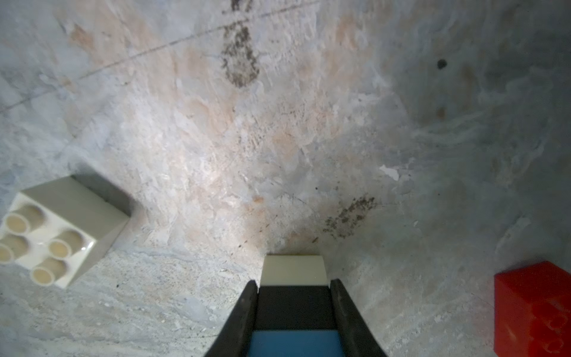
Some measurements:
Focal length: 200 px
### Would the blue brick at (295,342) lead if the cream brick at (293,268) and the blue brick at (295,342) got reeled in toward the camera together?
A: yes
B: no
A: yes

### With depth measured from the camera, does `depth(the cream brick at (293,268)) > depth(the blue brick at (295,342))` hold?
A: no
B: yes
B: yes

